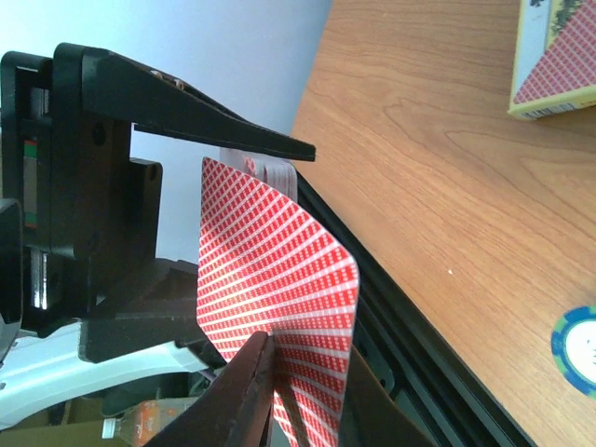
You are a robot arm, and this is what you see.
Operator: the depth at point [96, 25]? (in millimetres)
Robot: 429 millimetres
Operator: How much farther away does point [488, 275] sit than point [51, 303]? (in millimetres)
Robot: 88 millimetres
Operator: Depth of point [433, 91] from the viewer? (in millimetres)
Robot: 286 millimetres
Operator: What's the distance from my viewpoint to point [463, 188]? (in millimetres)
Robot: 251 millimetres
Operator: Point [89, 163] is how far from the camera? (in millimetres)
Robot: 124 millimetres
